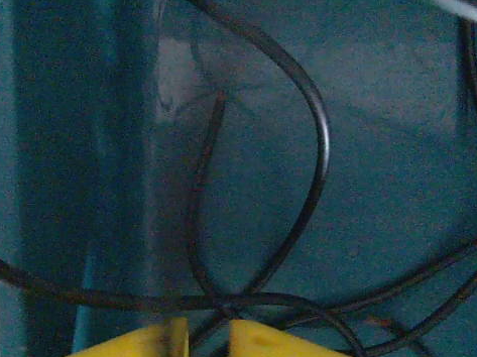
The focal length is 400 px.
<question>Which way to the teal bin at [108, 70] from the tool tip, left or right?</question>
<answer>left</answer>
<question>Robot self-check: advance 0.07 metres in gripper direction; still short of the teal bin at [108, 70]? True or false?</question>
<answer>false</answer>
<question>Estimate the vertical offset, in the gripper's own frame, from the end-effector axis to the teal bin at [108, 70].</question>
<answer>up 0.055 metres</answer>
